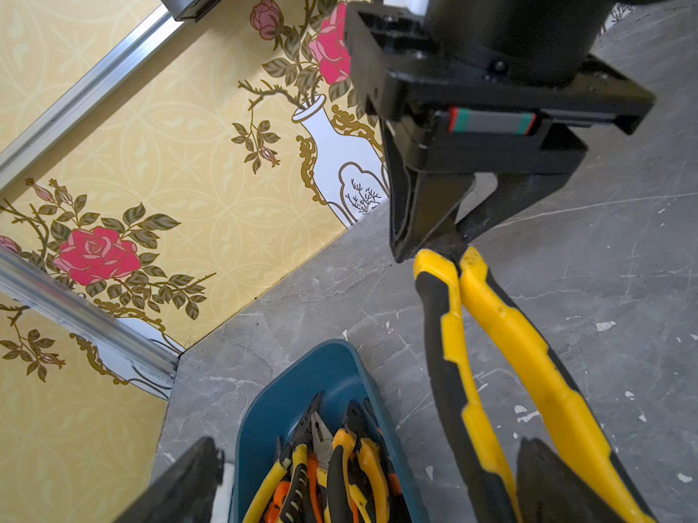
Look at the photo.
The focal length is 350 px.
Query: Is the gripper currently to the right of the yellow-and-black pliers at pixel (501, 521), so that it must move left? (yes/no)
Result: No.
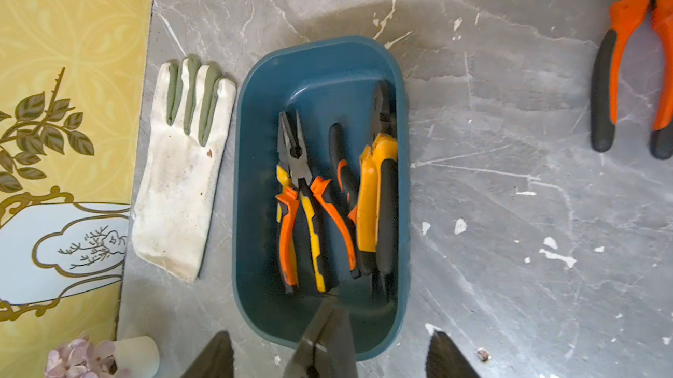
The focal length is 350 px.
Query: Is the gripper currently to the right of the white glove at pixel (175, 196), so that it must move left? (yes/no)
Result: Yes.
